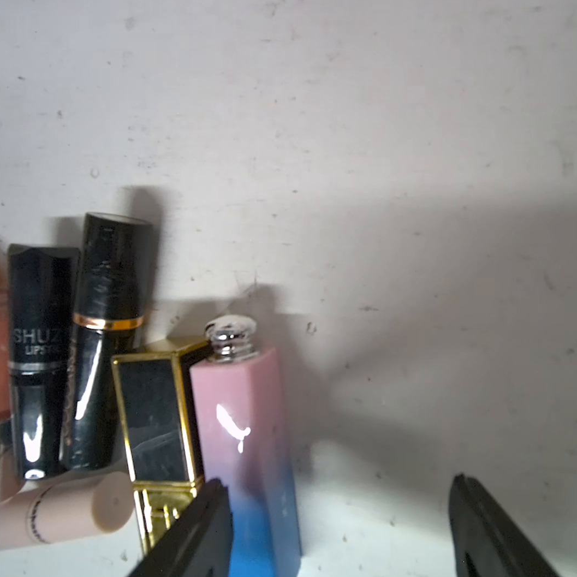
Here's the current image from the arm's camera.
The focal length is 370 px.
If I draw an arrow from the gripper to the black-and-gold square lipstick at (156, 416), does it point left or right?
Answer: left
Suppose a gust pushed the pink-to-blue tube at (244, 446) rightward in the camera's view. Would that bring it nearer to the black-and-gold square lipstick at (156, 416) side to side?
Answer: no
